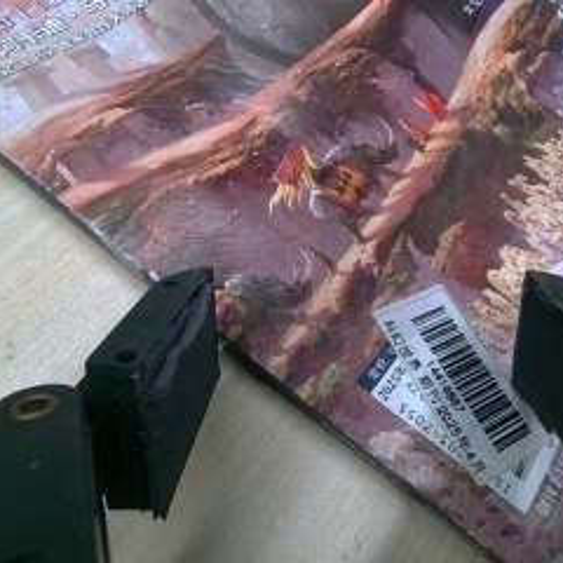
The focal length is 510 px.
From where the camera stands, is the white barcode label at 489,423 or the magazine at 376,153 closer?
The closer one is the white barcode label.
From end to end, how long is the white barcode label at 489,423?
It comes to about 41mm.
